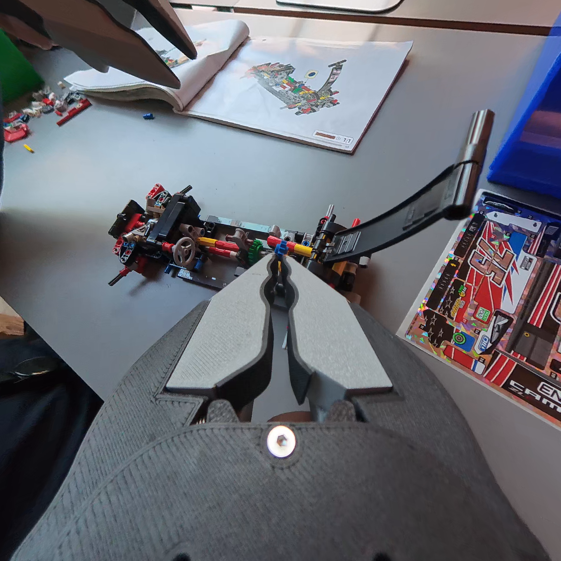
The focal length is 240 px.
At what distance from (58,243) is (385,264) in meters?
0.362

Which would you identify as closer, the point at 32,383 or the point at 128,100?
the point at 32,383

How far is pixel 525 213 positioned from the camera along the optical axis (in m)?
0.197

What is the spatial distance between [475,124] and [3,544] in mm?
352

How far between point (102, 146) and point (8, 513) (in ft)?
1.327

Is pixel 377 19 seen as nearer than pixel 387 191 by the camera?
No

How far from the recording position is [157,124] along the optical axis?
341 mm

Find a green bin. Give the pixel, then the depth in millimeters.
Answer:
[15,69], 432 millimeters

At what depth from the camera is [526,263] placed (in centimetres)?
18.2

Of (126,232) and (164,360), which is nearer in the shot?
(164,360)

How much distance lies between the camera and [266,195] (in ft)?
0.832

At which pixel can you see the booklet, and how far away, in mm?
(288, 91), 315 mm

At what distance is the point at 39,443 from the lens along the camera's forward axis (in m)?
0.192

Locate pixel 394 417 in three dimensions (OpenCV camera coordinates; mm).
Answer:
(28, 34, 58)

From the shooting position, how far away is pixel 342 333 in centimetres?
8.2

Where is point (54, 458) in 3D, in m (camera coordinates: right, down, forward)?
(-0.186, 0.147, 0.194)

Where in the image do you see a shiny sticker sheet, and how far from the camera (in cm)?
(501, 288), 17.8 cm

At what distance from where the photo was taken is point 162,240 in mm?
194

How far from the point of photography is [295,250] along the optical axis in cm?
17.8

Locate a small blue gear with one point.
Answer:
(280, 247)

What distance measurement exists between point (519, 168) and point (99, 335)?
0.384 metres
